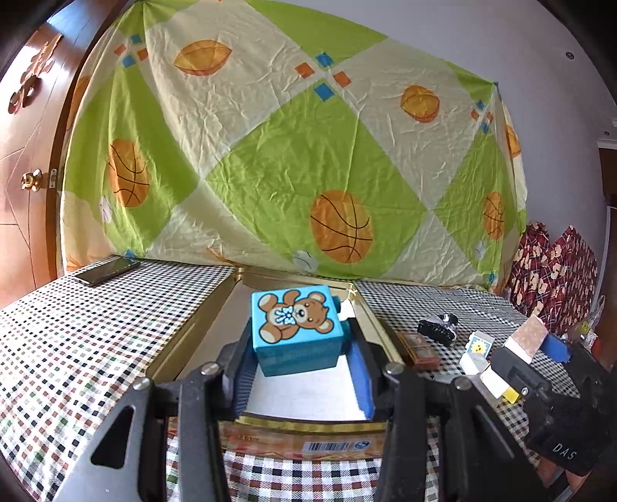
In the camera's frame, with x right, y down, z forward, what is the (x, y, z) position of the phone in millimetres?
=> (-392, 20, 333)
